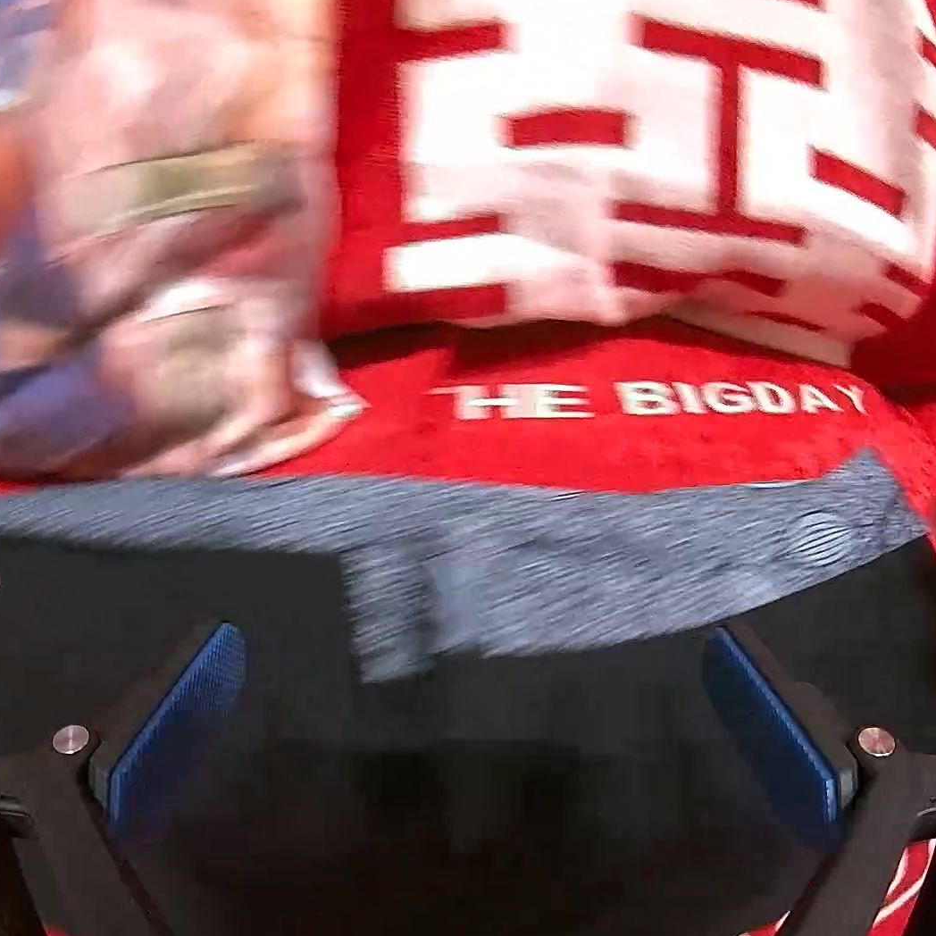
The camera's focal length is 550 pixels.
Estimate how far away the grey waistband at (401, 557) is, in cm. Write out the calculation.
True size ≈ 7.1 cm
Opposite edges: (399, 478), (405, 673)
Size in pixels = √((405 - 399)² + (673 - 478)²) = 195 px
Distance = focal length × true size / size in pixels = 550 × 7.1 / 195 = 20.0 cm
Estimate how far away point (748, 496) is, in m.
0.214
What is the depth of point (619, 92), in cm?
22.4
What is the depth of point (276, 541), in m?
0.191
